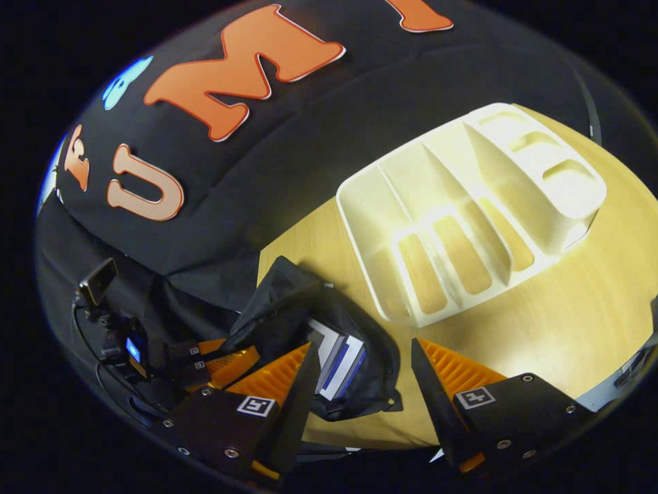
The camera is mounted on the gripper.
**Question:** Find the real distance, not the image one, between the bookshelf located at <464, 205> and the schoolbag located at <299, 309>. Answer in meters. Return JSON.
**Answer:** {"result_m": 0.372}

**Question:** hey which is further back, the bookshelf located at <464, 205> or the point at <478, 339>
Return JSON.
**Answer:** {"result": "bookshelf located at <464, 205>"}

**Question:** What's the z-distance of the schoolbag located at <299, 309> from the camera? Answer in meters. Return JSON.
**Answer:** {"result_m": 0.381}

**Question:** Estimate depth: the point at <451, 233>. Answer in meters. Return JSON.
**Answer:** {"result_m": 0.347}

